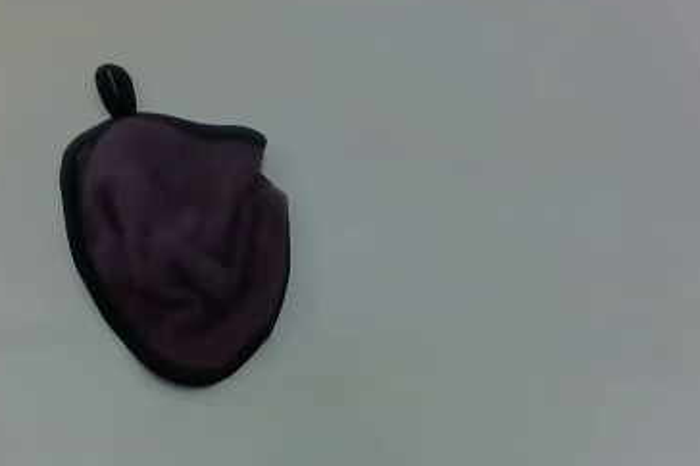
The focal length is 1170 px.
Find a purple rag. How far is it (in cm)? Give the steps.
Position in the image: (177, 247)
Edge pixels: (63, 187), (285, 289)
Apparent size = sqrt((285 - 63)^2 + (289 - 187)^2) = 244 px
Real size ≈ 13.1 cm
Distance from the camera = focal length * real size / apparent size = 1170 * 13.1 / 244 = 62.8 cm
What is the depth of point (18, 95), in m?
0.65
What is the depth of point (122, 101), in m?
0.64
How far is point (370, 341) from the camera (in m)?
0.58
